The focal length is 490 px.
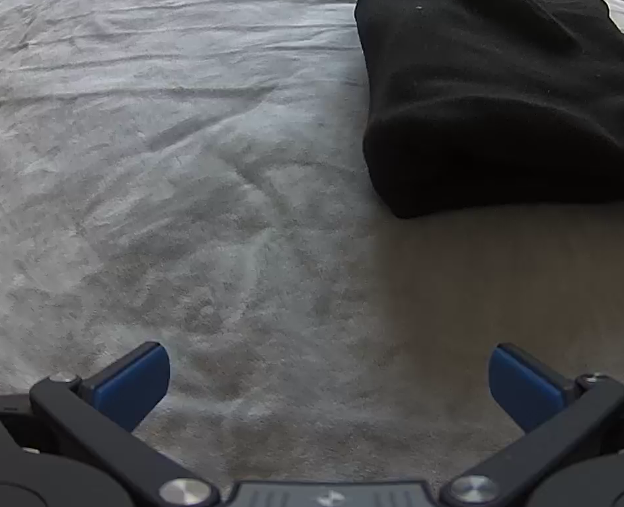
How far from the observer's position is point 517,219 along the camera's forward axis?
252mm

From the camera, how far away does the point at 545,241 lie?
241 millimetres

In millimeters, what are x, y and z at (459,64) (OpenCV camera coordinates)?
(81, -105, 251)

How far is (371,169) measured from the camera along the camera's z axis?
0.832ft

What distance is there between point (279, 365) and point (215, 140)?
0.546 feet

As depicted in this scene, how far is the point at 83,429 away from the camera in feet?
0.250

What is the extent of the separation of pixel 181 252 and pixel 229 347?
0.214 feet

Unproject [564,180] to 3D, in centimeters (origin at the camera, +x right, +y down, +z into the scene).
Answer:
(13.8, -3.9, 24.2)

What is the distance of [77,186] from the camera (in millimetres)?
298

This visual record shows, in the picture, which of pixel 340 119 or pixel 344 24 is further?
pixel 344 24

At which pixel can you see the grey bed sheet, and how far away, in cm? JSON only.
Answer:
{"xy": [137, 116], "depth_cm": 34.2}

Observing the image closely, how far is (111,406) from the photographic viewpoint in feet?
0.350

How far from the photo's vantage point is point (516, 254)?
23.8cm

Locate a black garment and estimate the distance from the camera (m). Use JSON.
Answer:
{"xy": [521, 84], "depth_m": 0.246}

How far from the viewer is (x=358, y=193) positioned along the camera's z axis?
0.893 feet

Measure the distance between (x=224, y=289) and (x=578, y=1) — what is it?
0.353 metres

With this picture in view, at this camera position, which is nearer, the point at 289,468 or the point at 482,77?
the point at 289,468

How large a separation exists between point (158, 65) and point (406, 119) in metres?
0.261

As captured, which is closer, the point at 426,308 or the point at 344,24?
the point at 426,308
